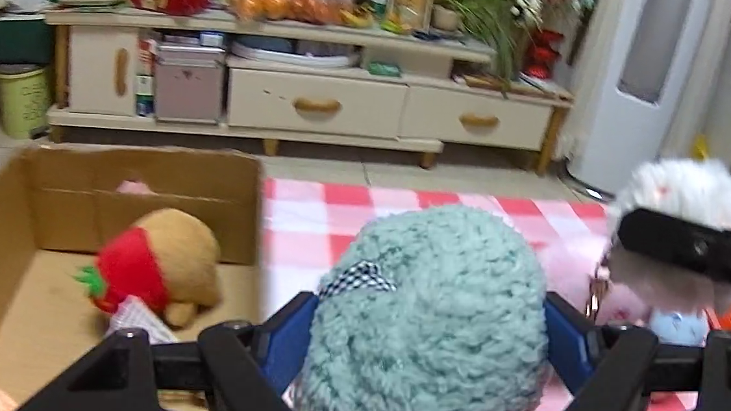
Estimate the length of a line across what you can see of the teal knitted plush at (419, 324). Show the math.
Physical size: about 6.4 cm
Edge pixels: (310, 334), (544, 313)
Apparent size = sqrt((544 - 310)^2 + (334 - 313)^2) = 235 px
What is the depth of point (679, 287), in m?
0.158
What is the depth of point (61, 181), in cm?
28.1
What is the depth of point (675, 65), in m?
1.419
